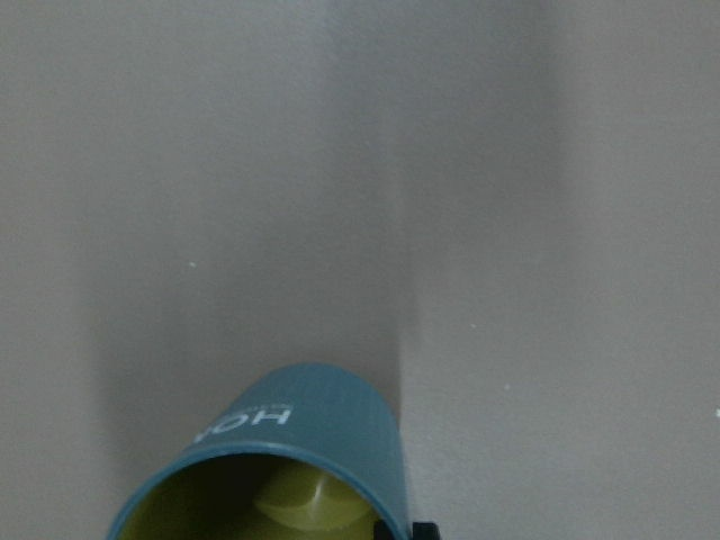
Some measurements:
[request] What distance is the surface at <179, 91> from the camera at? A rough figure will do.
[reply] 23 cm
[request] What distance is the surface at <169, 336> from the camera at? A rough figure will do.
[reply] 24 cm
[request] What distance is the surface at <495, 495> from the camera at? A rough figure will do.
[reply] 24 cm
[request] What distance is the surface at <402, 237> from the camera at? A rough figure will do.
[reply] 23 cm
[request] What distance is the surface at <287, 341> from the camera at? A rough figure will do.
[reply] 24 cm
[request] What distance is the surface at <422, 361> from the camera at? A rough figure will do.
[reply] 23 cm
